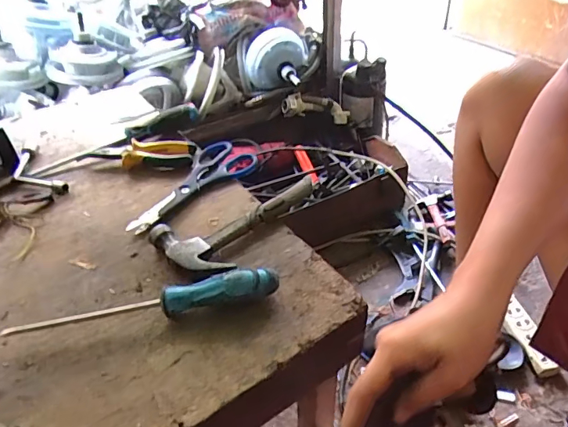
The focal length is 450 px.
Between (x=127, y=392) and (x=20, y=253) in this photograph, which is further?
(x=20, y=253)

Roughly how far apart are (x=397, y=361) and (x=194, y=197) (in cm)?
35.6

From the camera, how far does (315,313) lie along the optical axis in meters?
0.445

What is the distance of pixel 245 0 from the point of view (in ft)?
3.370

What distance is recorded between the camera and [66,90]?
939mm

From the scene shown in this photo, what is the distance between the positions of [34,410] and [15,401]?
0.069 feet

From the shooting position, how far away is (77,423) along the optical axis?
1.236 ft

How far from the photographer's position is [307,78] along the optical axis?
105.8 cm

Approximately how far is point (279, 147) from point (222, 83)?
0.189 m

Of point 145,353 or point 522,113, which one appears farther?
point 522,113

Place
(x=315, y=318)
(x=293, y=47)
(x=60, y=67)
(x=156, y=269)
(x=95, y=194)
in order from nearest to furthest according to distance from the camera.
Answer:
(x=315, y=318)
(x=156, y=269)
(x=95, y=194)
(x=60, y=67)
(x=293, y=47)

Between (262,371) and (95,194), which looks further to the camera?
(95,194)

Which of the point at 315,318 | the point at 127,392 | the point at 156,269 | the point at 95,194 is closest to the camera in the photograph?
the point at 127,392

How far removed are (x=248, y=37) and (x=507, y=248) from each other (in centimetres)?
87.6

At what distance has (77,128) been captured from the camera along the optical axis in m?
0.738

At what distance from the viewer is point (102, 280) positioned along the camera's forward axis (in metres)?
0.488

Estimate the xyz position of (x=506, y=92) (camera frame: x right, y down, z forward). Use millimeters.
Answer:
(250, -136, 486)

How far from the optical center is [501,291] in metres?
0.334

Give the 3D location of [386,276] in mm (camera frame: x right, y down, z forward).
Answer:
(206, 126, 890)

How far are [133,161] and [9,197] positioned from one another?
0.150 metres

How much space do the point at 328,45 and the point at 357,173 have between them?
0.338 metres

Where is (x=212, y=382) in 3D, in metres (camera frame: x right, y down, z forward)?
(-0.060, 0.144, 0.394)

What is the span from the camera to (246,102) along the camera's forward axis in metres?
1.064
